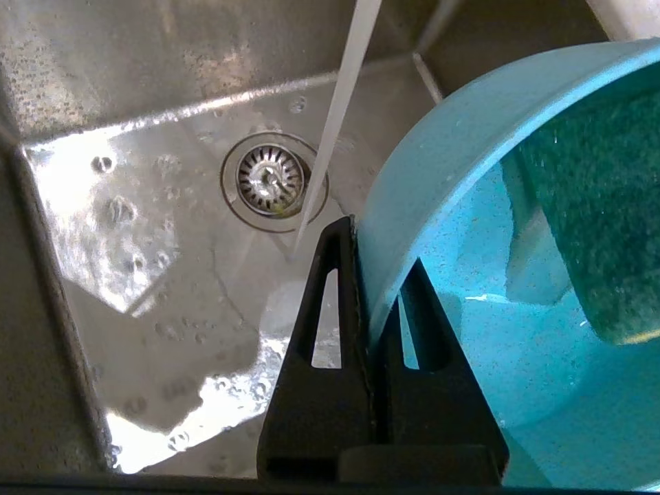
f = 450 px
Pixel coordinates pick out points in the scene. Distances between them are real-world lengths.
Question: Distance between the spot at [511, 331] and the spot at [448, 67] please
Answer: 41.1 cm.

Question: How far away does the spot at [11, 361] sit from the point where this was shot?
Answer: 28.6 cm.

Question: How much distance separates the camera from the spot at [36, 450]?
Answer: 27.4 cm.

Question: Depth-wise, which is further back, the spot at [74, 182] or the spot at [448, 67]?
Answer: The spot at [448, 67].

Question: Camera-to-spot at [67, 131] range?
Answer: 42.8 cm.

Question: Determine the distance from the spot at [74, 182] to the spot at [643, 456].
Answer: 46.9 cm.

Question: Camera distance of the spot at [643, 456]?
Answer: 15.2 cm.

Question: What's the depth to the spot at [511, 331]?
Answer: 17.8 cm.

